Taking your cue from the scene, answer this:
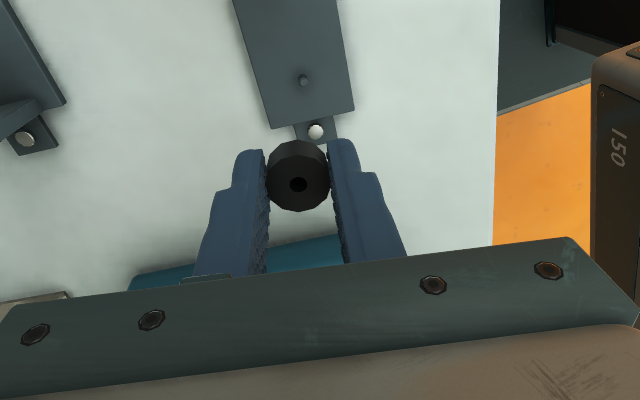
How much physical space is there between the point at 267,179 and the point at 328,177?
2.3cm

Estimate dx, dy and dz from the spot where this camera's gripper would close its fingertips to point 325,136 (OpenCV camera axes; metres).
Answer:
(0.012, -0.024, 0.076)

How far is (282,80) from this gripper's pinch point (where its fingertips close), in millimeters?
76

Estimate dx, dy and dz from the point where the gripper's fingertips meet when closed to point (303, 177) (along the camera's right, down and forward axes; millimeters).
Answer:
(3, 6, -15)

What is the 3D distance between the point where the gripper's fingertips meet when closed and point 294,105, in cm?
7.4

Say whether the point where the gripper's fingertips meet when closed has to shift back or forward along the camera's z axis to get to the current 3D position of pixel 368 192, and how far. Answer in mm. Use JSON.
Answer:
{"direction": "back", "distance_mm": 41}

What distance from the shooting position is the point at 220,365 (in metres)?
0.06

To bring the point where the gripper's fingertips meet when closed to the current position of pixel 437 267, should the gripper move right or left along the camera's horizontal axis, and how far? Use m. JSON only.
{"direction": "right", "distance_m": 0.031}

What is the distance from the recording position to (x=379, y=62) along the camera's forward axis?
0.22 meters

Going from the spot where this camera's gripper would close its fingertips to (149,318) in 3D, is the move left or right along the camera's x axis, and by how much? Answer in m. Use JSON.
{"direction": "left", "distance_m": 0.021}

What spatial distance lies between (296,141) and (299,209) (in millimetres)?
26

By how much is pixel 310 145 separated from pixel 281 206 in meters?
0.03

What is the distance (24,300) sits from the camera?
29.6 centimetres

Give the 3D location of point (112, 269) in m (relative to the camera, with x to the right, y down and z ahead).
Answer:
(-0.150, 0.050, 0.289)

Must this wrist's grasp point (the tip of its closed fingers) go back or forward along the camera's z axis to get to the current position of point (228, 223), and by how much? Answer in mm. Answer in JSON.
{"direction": "back", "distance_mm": 48}

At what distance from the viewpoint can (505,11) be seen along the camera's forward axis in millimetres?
823

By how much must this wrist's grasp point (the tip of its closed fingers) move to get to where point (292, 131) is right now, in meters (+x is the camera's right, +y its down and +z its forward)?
(-0.007, -0.027, 0.077)

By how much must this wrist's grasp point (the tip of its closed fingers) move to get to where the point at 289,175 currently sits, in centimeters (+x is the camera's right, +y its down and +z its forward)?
(-0.2, 0.5, -1.5)

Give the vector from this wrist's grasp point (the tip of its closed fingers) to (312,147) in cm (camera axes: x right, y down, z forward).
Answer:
(0.6, -0.6, -1.1)

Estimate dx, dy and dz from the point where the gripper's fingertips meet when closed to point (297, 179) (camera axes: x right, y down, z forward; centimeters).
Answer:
(0.0, 0.6, -0.3)
